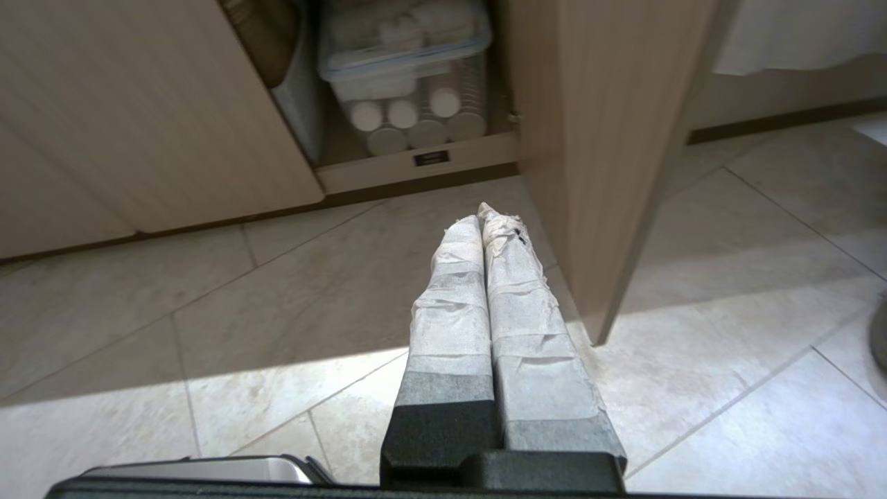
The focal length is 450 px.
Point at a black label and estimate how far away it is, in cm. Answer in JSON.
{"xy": [438, 156], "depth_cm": 88.6}
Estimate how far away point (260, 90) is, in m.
0.700
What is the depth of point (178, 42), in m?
0.623
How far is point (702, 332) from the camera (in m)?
0.716
